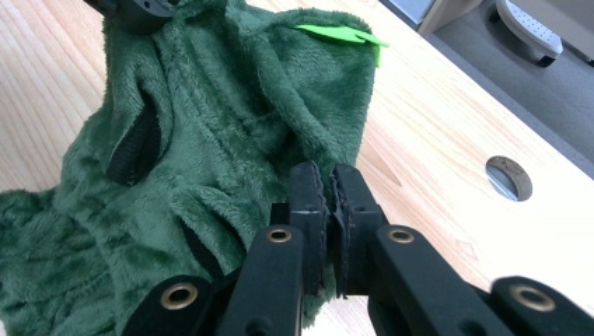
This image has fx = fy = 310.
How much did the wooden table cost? Can't tell from the photo.
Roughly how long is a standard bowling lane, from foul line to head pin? About 18 metres (60 feet).
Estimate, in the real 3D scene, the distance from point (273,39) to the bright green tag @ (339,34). 27 millimeters
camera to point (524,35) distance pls 1363 millimeters
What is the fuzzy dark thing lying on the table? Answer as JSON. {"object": "green fleece fabric item"}
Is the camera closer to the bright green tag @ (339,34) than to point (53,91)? yes
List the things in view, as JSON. ["dark green fleece item", "bright green strip", "black gripper", "light wooden table", "round hole in the table", "grey floor"]
